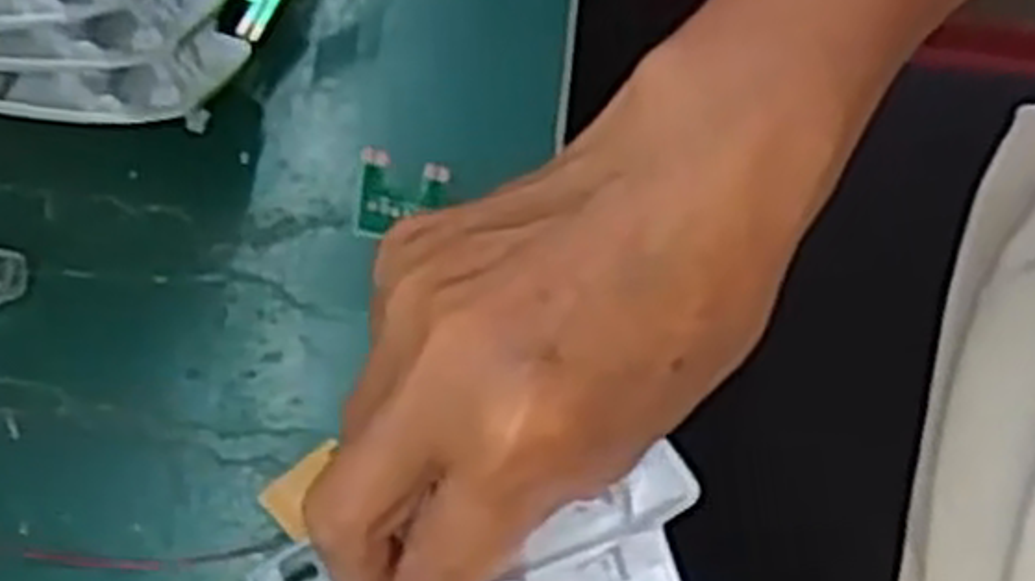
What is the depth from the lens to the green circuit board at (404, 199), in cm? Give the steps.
Opposite edges: (358, 192), (449, 192)
Real size across the view ≈ 2.4 cm
Apparent size = 449 − 358 = 91 px
Focal length ≈ 1430 px
Depth = focal length × real size / apparent size = 1430 × 2.4 / 91 = 37.7 cm
